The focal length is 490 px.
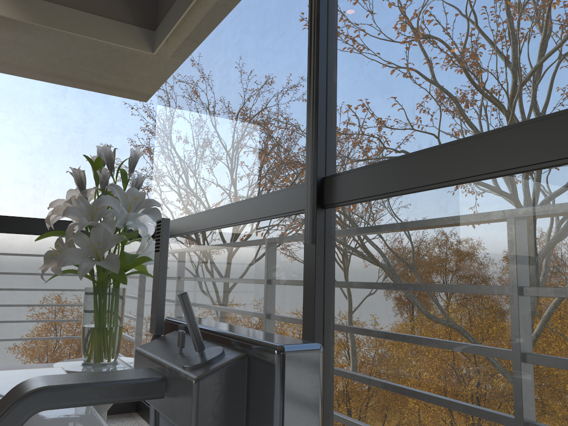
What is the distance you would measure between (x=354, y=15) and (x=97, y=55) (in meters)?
6.60

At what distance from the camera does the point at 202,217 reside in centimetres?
224

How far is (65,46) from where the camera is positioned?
8.26 meters

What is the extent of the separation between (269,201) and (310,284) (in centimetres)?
41

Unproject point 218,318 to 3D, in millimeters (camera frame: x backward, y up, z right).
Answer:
(-20427, -4569, -2730)

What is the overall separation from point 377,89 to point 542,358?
222 centimetres

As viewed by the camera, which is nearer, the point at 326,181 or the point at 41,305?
the point at 326,181

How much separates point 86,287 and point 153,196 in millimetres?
3462

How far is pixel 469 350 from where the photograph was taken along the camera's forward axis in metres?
3.76

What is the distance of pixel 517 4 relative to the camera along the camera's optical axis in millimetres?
11619

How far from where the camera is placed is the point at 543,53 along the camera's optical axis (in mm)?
12678

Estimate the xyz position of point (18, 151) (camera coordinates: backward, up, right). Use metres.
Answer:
(-4.91, 0.56, -2.65)

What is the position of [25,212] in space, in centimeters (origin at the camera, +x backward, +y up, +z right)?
(-481, -4, -253)

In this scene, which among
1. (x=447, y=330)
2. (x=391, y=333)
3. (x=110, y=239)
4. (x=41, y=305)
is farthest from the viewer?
(x=447, y=330)

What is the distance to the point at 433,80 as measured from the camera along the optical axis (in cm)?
1119

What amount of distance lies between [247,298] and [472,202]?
1.68 m

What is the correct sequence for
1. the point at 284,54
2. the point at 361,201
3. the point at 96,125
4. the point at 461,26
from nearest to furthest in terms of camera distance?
the point at 361,201, the point at 461,26, the point at 284,54, the point at 96,125

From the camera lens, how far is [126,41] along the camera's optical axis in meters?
3.04

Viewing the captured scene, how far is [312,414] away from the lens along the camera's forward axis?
53cm

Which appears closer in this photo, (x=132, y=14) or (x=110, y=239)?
(x=110, y=239)

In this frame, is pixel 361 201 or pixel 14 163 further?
pixel 14 163

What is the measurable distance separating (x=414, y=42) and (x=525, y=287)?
2004 mm

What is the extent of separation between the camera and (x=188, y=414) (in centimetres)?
54
